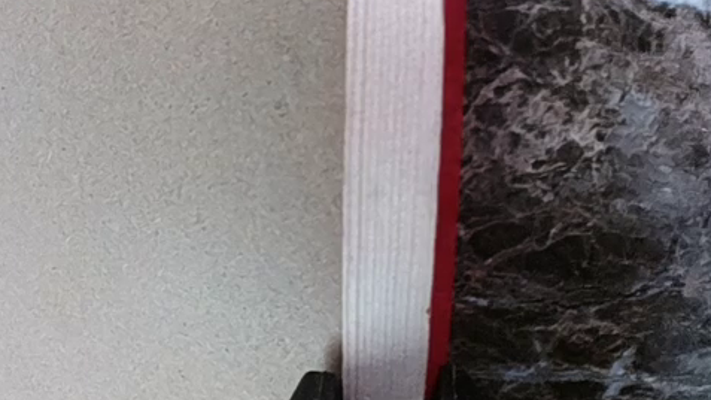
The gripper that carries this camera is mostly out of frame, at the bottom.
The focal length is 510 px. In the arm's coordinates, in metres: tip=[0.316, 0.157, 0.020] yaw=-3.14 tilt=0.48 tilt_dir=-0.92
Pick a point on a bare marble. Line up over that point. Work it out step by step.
Bare marble: at (664, 315)
Where the gripper would land: (386, 393)
Gap right in the picture: about 0.053 m
Gap up in the picture: about 0.018 m
Picture right, in the arm's axes = (cos(yaw), sin(yaw)) = (cos(-3.14), sin(-3.14)) = (-1.000, -0.002)
Picture up, in the arm's axes = (-sin(yaw), cos(yaw)) = (0.002, -1.000)
Move = gap right * picture right + gap up * picture up = 0.053 * (-1.000, -0.002) + 0.018 * (0.002, -1.000) = (-0.053, -0.018) m
Target = tip + move = (0.316, 0.157) + (-0.053, -0.018) = (0.263, 0.139) m
Length of the move = sqrt((-0.053)^2 + (-0.018)^2) = 0.056 m
Lined up already (within 0.02 m)? 0.056 >= 0.02, so no
